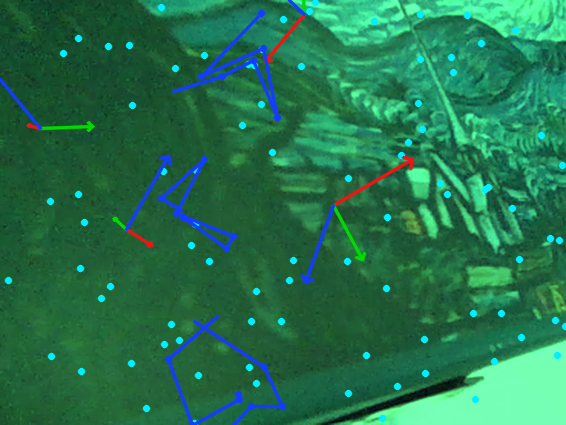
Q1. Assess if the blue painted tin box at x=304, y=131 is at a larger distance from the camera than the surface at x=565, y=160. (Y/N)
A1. N

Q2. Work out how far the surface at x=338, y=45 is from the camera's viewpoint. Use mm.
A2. approx. 64 millimetres

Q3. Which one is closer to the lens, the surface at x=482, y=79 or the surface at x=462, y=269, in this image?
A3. the surface at x=462, y=269

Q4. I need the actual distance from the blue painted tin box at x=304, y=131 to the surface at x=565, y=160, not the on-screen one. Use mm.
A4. approx. 48 millimetres

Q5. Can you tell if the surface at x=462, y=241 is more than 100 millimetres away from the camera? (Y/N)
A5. N

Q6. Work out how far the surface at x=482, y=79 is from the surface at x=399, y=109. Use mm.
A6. approx. 22 millimetres

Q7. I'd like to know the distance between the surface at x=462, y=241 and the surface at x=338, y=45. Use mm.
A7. approx. 24 millimetres

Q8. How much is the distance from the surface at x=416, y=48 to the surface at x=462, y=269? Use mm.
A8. approx. 29 millimetres

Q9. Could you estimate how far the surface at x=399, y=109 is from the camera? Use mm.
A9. approx. 66 millimetres

